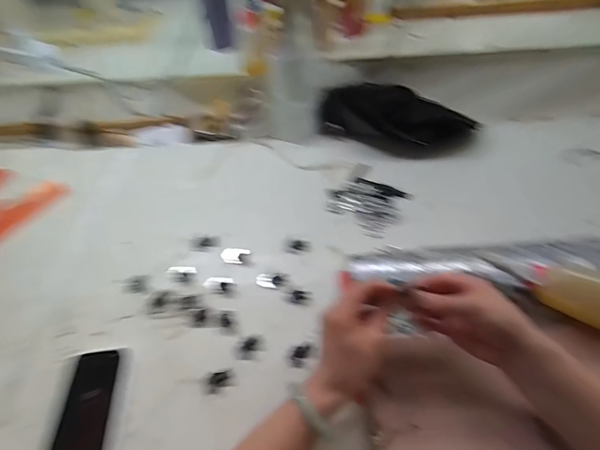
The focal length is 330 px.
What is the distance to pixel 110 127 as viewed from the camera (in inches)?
29.83

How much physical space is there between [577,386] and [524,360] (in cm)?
4.5

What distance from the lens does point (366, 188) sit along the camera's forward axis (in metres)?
0.603

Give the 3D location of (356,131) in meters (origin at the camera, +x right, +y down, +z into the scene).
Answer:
(0.124, -0.202, 0.709)

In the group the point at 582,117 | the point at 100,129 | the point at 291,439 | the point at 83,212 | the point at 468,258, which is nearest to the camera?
the point at 291,439

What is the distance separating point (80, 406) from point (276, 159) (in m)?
0.502

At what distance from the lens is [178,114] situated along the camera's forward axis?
780 millimetres

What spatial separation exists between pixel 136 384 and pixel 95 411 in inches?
1.97

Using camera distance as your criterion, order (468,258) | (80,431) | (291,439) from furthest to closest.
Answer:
1. (468,258)
2. (80,431)
3. (291,439)

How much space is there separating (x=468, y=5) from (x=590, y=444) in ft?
3.664

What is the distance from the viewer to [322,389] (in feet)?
1.065

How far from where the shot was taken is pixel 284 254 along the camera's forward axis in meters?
0.533

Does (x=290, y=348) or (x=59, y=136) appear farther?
(x=59, y=136)

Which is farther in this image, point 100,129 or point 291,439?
point 100,129

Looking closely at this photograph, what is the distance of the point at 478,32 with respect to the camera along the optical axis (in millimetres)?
1006

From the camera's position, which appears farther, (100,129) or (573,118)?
(100,129)

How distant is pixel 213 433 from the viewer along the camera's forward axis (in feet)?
1.267

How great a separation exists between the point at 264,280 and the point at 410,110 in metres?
0.533

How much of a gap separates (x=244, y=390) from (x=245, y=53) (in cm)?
66.6

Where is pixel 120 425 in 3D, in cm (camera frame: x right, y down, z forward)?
(-21.0, 23.4, 38.2)

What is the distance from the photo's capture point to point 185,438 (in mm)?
383

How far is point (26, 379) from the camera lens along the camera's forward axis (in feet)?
1.378

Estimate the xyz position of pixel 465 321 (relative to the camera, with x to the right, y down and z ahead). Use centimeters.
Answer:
(17.3, 10.1, 34.1)
